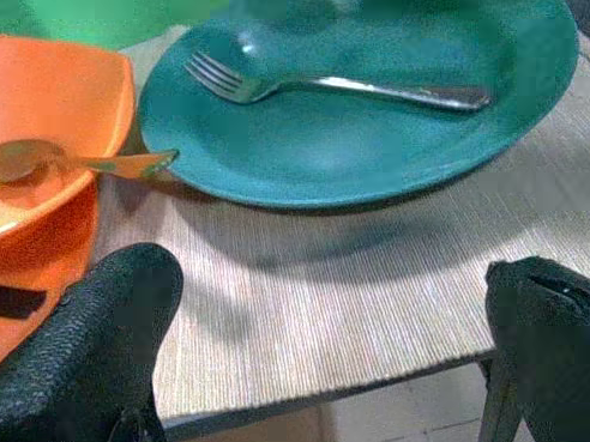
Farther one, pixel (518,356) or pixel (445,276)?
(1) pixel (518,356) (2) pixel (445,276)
(2) pixel (445,276)
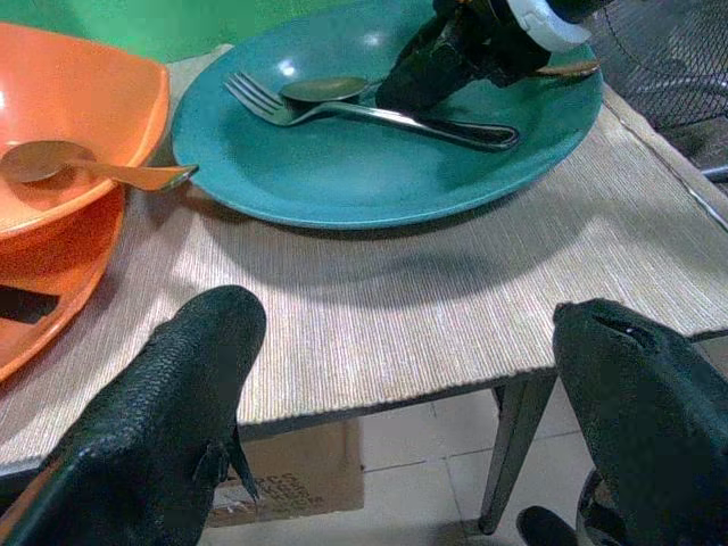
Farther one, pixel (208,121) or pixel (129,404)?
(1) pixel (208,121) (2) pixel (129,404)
(1) pixel (208,121)
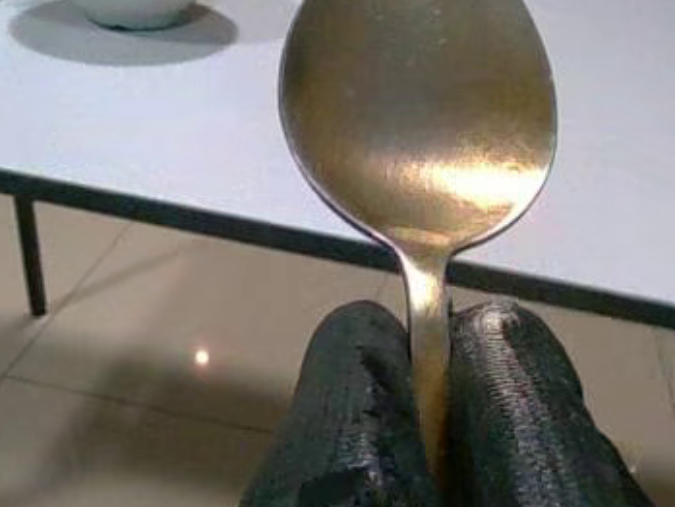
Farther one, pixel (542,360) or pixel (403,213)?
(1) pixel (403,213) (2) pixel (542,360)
(1) pixel (403,213)
